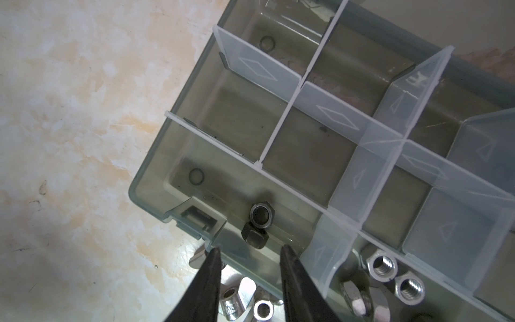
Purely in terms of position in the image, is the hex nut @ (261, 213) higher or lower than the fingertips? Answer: In the image, the hex nut @ (261, 213) appears higher than the fingertips.
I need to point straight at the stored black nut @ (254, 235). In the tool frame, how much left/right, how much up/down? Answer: To line the gripper up with the stored black nut @ (254, 235) in its own frame, it should move 0.1 centimetres to the right and 3.6 centimetres down.
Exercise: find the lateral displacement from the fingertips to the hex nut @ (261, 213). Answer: The off-center distance of the hex nut @ (261, 213) from the gripper centerline is 0.8 centimetres to the right.
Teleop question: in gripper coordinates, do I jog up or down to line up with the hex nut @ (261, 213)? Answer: To aim directly at the hex nut @ (261, 213), the end effector must shift, in its own frame, down.
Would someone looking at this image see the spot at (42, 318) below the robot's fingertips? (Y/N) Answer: Y.
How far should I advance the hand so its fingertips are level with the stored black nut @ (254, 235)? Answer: The approach-axis offset between the TCP and the stored black nut @ (254, 235) is 4.7 centimetres.
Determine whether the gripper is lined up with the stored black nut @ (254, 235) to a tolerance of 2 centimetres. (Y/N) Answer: N.
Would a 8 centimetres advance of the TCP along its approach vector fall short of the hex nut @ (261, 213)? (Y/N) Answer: N.
